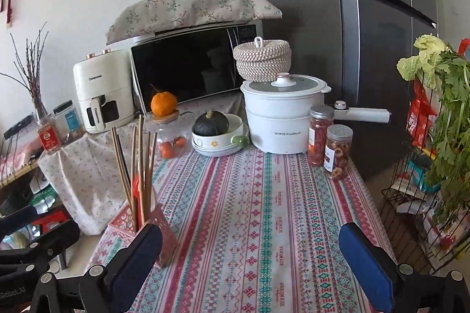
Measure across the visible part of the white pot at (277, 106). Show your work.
Real size: about 21.6 cm
Edges: (282, 73), (298, 152)
Size in pixels = sqrt((298 - 282)^2 + (152 - 73)^2) = 81 px
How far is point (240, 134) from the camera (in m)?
0.586
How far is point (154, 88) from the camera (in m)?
0.624
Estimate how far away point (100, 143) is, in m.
0.652
